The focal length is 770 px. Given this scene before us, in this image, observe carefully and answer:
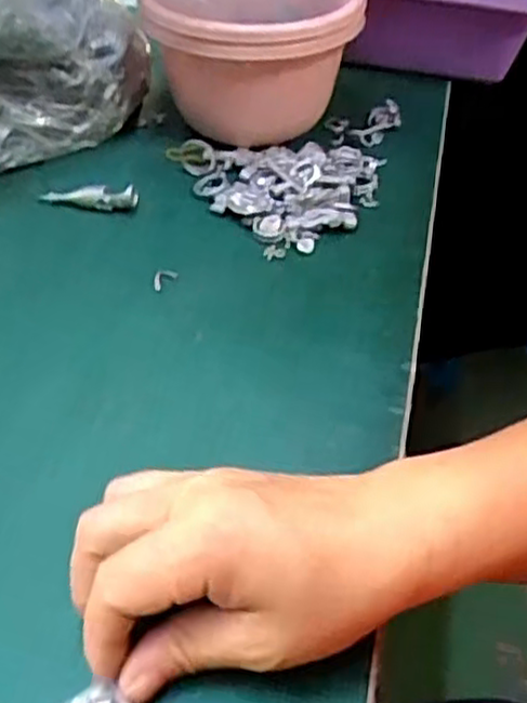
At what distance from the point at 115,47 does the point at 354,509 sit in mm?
379

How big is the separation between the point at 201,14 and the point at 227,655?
0.368 metres

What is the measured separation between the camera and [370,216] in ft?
1.580

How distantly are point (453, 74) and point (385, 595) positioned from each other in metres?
0.481

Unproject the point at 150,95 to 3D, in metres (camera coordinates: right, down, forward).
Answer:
(-0.088, -0.199, 0.591)

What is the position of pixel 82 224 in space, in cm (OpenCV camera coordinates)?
(-11.4, -8.0, 48.1)

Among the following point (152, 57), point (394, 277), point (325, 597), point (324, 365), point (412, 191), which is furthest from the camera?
point (152, 57)

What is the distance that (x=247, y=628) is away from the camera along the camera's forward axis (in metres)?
0.261

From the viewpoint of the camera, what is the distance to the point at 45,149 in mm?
535

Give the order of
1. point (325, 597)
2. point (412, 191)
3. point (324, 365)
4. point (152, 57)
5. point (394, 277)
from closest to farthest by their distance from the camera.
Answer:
point (325, 597) → point (324, 365) → point (394, 277) → point (412, 191) → point (152, 57)

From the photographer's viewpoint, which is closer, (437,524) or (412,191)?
(437,524)

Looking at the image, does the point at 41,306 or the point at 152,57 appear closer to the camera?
the point at 41,306

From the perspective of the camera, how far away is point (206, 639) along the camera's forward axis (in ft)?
0.872

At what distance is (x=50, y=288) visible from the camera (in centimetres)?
44.9

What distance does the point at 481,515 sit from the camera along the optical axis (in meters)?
0.272

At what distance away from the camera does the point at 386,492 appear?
282 mm

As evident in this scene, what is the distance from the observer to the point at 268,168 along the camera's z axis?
50.9 cm

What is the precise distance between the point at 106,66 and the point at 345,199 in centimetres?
18.4

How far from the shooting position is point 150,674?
0.880 feet

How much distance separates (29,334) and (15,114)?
17.3 centimetres

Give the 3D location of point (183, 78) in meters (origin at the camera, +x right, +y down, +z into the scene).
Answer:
(-0.054, -0.183, 0.507)

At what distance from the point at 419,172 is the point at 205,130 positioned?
0.513ft

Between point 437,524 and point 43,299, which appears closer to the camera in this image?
point 437,524
